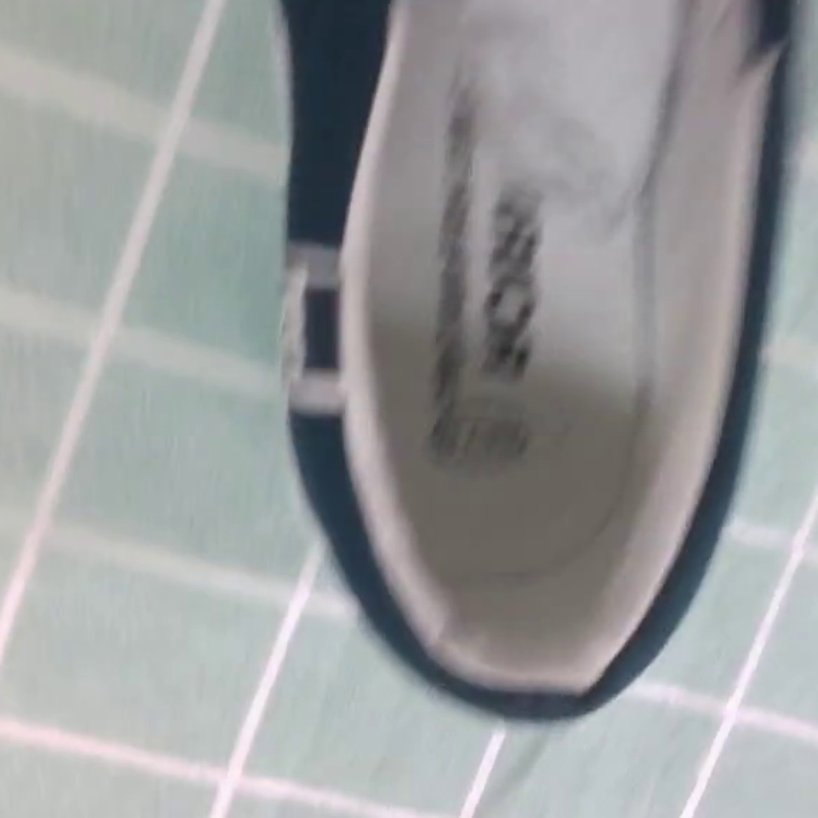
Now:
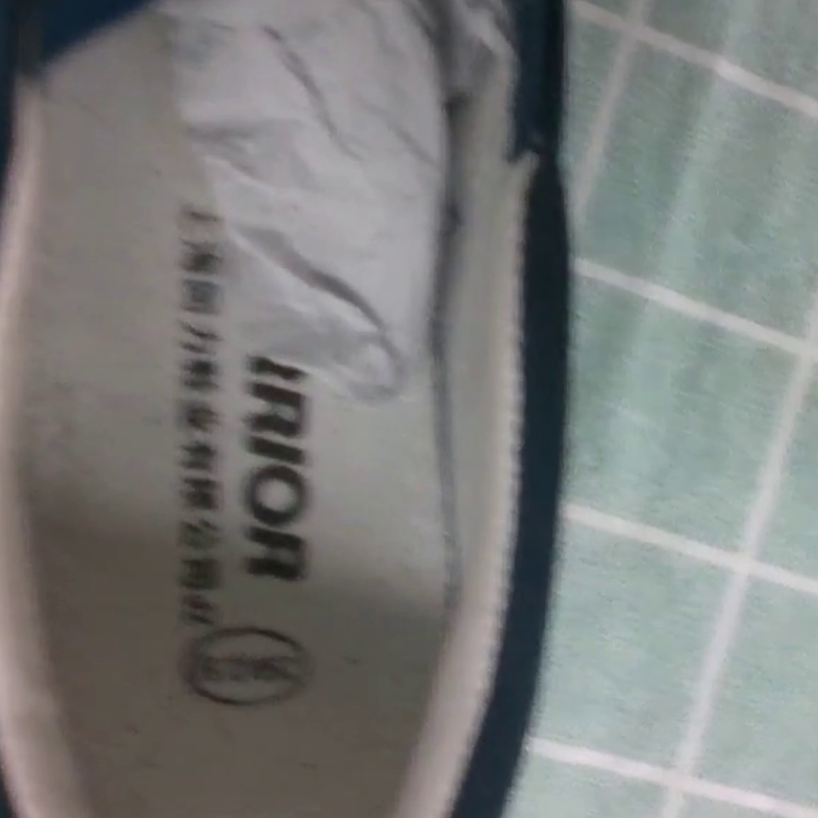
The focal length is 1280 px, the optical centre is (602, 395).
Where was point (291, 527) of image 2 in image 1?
[521, 332]
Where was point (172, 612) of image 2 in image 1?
[426, 401]
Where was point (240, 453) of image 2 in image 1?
[483, 277]
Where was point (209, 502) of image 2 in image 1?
[459, 312]
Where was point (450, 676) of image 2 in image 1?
[667, 462]
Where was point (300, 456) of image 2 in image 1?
[530, 281]
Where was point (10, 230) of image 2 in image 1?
[375, 104]
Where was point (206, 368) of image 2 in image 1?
[461, 206]
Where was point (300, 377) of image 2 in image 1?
[534, 217]
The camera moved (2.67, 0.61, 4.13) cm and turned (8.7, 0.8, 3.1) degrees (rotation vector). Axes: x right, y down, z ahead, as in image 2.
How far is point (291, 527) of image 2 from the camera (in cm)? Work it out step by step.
Match in image 1: (521, 332)
Lens distortion: small
Corrected for the turn = (521, 332) rotated by (-8.7, -0.8, -3.1) degrees = (505, 532)
Disparity in x = 505 − 291 = 214 px
Pixels from centre = 505 − 602 = -97 px
Depth = (focal length × move right − pixels from centre × move ahead) / disparity = (1280 × 2.67 − (-97) × 4.13) / 214 = (3417.6 − (-400.61)) / 214 = 3818.21 / 214 = 17.8 cm
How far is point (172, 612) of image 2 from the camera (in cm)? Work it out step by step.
Match in image 1: (426, 401)
Lens distortion: small
Corrected for the turn = (426, 401) rotated by (-8.7, -0.8, -3.1) degrees = (411, 607)
Disparity in x = 411 − 172 = 239 px
Pixels from centre = 411 − 602 = -191 px
Depth = (focal length × move right − pixels from centre × move ahead) / disparity = (1280 × 2.67 − (-191) × 4.13) / 239 = (3417.6 − (-788.83)) / 239 = 4206.43 / 239 = 17.6 cm
